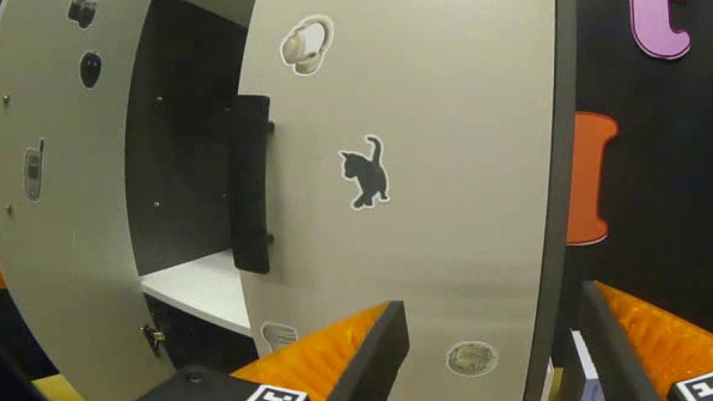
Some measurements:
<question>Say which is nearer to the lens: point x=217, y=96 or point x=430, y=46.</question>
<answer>point x=430, y=46</answer>
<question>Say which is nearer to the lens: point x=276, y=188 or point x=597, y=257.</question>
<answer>point x=276, y=188</answer>
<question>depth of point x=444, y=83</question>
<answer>262 millimetres</answer>
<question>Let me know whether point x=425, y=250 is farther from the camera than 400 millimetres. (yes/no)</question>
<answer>no</answer>
